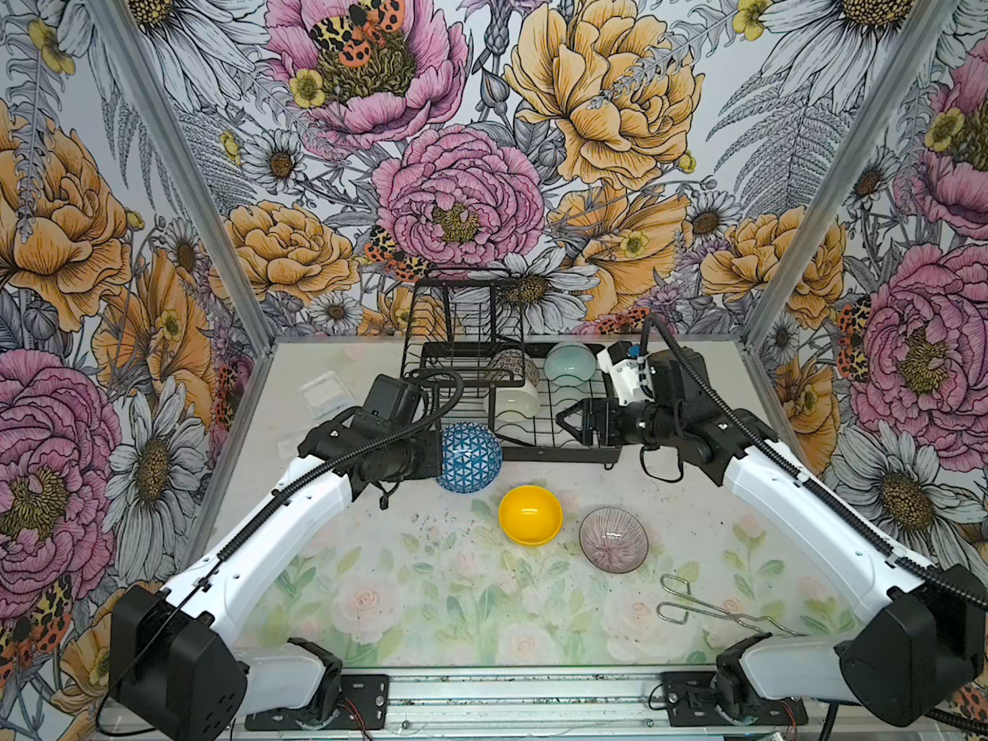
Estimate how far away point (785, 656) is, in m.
0.582
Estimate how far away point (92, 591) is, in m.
0.732
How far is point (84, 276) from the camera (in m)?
0.717
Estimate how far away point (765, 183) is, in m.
0.982
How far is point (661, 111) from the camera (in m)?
0.884
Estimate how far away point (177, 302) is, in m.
0.934
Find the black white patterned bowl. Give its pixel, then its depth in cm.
(521, 368), 85.5 cm
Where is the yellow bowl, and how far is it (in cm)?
(531, 515), 92.1 cm
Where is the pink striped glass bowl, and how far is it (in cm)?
(612, 539), 90.7 cm
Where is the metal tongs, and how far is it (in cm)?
(680, 613), 83.9 cm
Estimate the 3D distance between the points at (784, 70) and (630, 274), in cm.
43.8
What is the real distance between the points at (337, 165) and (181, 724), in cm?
86.9
